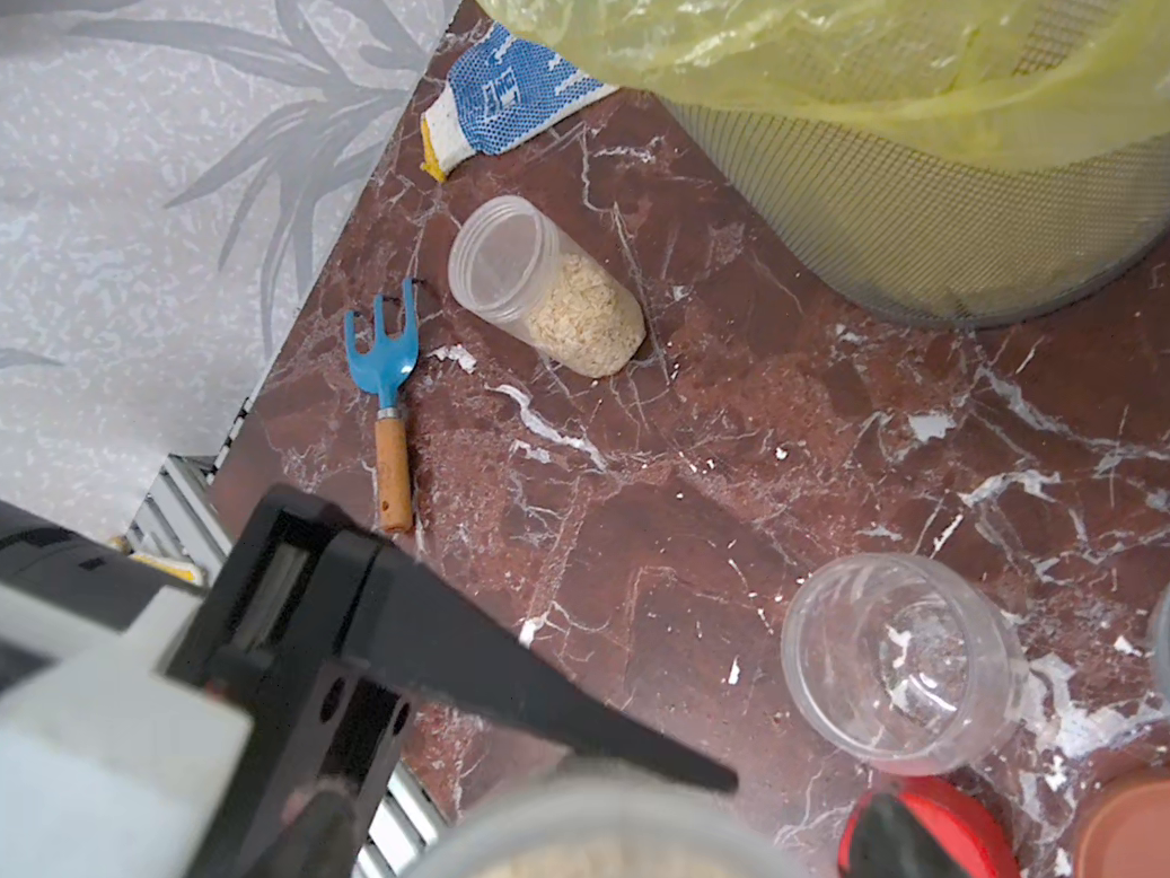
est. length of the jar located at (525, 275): 126 mm
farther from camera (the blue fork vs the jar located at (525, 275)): the blue fork
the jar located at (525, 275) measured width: 59 mm
